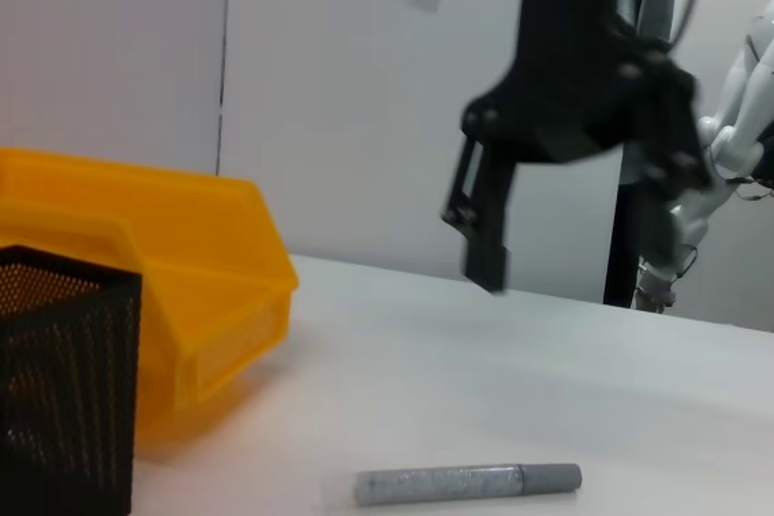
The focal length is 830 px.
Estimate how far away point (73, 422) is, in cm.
32.2
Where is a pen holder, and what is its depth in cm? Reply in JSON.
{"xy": [62, 380], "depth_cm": 31.3}
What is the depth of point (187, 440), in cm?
43.6
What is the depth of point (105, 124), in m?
0.677
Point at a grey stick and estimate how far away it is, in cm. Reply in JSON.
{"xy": [467, 485], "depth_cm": 40.2}
